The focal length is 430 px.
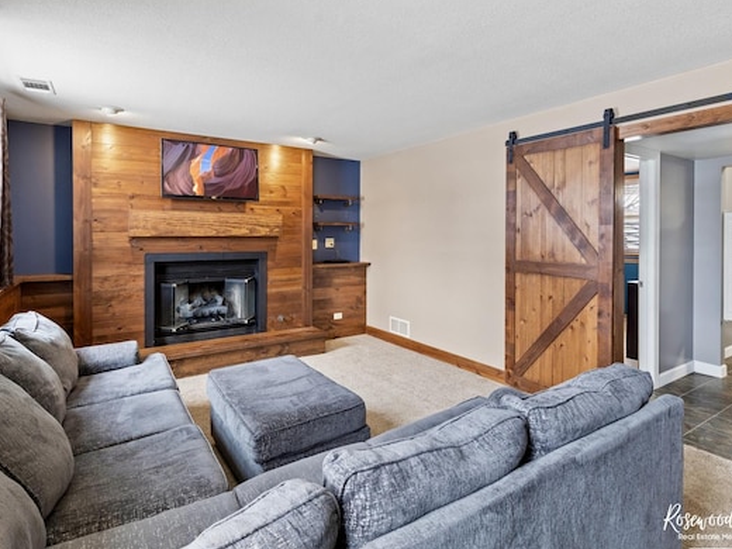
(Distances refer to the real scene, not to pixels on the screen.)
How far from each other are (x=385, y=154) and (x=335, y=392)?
3713 mm

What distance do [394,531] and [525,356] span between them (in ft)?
10.2

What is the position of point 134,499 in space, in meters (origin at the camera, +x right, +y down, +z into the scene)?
(-0.78, 0.75, 1.47)

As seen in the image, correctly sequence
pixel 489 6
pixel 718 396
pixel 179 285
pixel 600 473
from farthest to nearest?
pixel 179 285
pixel 718 396
pixel 489 6
pixel 600 473

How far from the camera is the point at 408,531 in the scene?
0.91 metres

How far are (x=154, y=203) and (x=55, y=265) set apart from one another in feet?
3.54

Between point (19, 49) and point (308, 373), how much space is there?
8.20 ft

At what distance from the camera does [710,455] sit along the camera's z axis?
104 inches

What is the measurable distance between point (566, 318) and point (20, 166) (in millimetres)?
4989

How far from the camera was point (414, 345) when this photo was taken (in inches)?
197

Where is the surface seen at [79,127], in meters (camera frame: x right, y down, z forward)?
(-2.61, -1.34, 3.96)

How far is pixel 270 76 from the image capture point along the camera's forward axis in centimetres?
284

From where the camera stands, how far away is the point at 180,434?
1.93m

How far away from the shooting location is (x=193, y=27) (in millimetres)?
2173

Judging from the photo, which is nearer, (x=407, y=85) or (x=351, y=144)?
(x=407, y=85)

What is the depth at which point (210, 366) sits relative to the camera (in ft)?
13.7

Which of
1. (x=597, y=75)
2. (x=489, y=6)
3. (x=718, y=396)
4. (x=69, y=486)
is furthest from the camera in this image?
(x=718, y=396)

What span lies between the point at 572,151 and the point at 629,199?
3.75 meters

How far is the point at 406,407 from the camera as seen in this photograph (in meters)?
3.37

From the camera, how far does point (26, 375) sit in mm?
1886

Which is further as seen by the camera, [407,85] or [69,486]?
[407,85]

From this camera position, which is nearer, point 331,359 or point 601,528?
point 601,528

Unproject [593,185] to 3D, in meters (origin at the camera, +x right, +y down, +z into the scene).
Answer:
(1.68, -0.66, 3.18)
